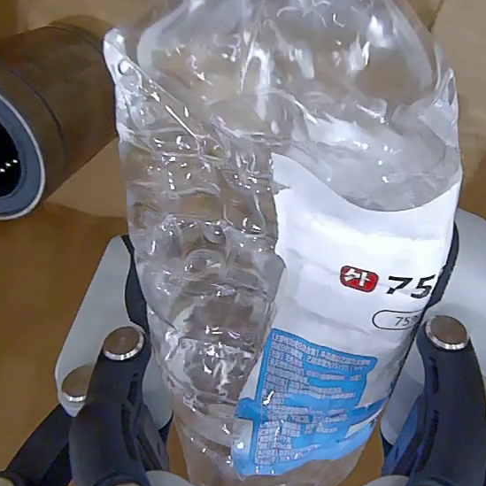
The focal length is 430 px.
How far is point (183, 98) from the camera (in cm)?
7.5
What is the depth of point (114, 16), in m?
0.165
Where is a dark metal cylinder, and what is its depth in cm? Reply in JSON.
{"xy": [32, 127], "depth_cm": 12.2}
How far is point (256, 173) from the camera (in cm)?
7.6
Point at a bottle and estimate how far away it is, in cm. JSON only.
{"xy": [288, 134], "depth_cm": 7.3}
